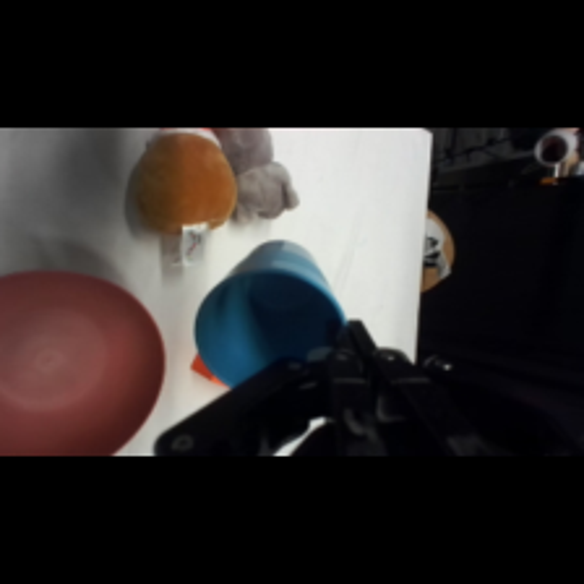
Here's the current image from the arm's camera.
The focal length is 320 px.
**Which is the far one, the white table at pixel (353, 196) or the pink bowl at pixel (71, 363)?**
white table

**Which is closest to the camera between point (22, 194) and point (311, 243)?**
point (22, 194)

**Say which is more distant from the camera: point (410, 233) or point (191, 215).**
point (410, 233)

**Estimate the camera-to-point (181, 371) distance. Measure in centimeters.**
37.3

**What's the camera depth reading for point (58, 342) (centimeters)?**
29.3

